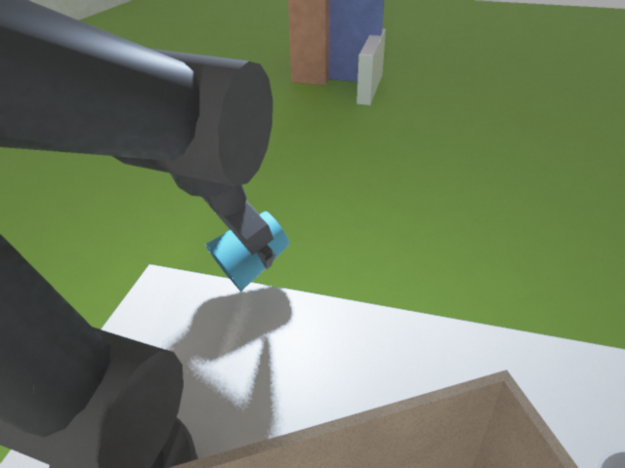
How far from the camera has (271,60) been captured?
3.119m

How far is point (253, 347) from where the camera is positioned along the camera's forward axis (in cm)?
64.7

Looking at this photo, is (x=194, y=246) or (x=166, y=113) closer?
(x=166, y=113)

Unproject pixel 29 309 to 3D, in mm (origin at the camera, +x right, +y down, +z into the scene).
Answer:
(-159, 42, 294)

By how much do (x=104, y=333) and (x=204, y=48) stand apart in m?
3.189

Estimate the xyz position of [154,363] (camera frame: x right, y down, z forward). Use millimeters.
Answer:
(-120, 99, 400)

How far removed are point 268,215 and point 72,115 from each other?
1.286ft

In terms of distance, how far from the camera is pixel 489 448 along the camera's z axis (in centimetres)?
38.3

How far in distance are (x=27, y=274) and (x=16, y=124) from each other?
0.086m

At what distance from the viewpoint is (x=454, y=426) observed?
364mm

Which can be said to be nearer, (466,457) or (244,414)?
(466,457)

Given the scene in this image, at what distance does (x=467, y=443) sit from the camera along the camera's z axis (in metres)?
0.386

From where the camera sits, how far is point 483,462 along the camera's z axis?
0.396 m

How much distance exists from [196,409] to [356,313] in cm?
23.4

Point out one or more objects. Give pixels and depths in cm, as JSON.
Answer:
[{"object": "cup", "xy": [240, 257], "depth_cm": 64.5}]

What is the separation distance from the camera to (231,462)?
0.305 meters

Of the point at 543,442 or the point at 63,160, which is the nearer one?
the point at 543,442

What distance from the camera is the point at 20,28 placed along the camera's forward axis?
0.828 ft
